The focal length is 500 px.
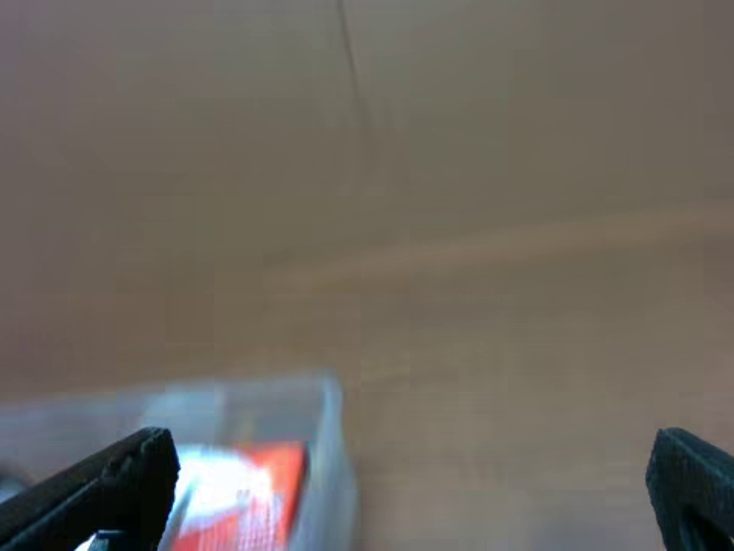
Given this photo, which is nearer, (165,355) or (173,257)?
(165,355)

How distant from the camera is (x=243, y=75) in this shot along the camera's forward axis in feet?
2.044

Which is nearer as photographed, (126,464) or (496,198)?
(126,464)

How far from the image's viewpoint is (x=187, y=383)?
0.543 metres

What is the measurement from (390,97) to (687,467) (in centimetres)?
59.1

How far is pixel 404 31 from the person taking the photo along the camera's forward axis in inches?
22.56

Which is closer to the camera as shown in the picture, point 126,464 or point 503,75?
point 126,464

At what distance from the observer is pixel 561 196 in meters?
0.643

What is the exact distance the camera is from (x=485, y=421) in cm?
40.0

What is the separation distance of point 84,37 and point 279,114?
24.6 cm

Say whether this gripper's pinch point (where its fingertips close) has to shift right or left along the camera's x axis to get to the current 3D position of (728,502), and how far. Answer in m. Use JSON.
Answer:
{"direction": "right", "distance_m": 0.045}

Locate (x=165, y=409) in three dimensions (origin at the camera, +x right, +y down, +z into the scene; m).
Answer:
(-0.151, 0.101, 0.387)

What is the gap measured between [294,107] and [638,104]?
0.424 meters

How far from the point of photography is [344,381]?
0.486 metres

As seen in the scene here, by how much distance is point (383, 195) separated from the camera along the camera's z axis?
67.7cm

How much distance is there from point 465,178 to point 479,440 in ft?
1.217

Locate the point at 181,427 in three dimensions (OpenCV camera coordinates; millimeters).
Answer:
(-144, 118, 397)

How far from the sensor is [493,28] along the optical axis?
55.8 cm

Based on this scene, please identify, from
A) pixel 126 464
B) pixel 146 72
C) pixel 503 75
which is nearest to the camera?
pixel 126 464

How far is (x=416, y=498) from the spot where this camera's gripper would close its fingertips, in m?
0.295

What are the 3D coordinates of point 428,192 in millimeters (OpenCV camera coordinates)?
(85, -113, 666)

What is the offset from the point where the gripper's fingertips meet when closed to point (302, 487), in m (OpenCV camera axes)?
(-0.047, 0.096, 0.215)

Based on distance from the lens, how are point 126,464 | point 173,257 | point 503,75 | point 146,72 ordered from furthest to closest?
point 173,257
point 146,72
point 503,75
point 126,464

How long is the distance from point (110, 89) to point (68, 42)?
0.067 meters

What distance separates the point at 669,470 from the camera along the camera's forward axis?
8.4 centimetres

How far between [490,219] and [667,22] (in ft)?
0.999

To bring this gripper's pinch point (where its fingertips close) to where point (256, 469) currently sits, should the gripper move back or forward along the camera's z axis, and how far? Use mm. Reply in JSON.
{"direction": "forward", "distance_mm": 232}
